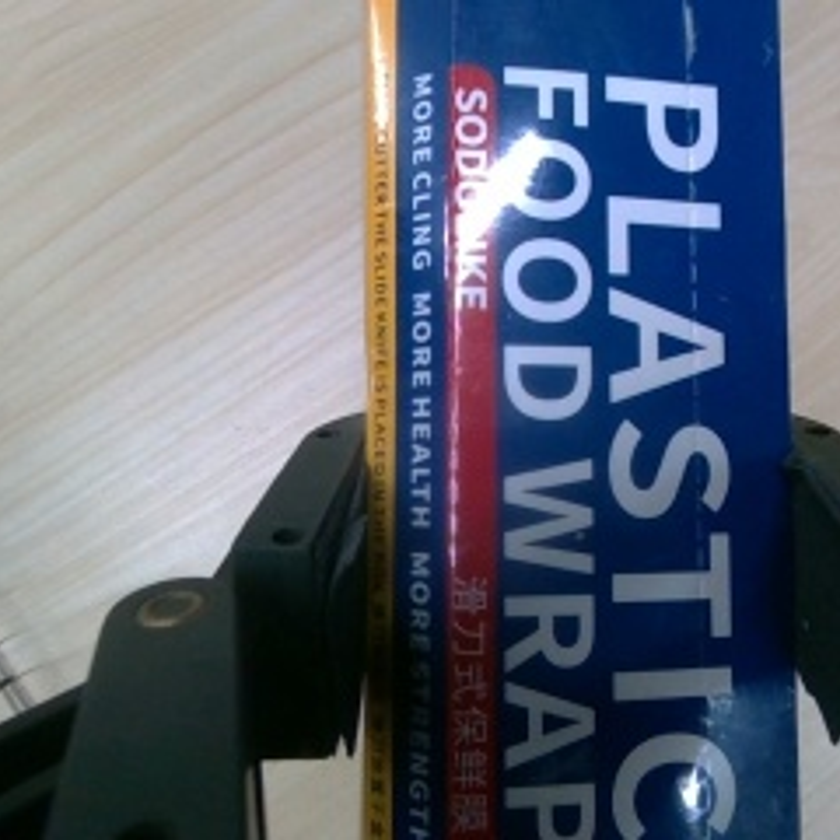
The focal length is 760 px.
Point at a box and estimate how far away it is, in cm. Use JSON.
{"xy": [579, 708], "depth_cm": 7.8}
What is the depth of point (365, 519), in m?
0.08
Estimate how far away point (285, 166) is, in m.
0.25
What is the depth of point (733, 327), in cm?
8.3
